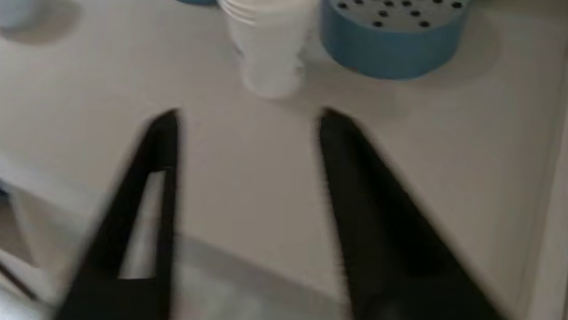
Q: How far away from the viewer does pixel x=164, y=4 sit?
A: approx. 20.2 in
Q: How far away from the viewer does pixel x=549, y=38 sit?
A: approx. 18.1 in
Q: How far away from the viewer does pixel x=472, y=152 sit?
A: approx. 15.7 in
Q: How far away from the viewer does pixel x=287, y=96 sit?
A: approx. 17.1 in
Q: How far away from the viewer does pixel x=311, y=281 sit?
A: approx. 13.3 in
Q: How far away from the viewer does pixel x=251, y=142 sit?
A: approx. 16.0 in
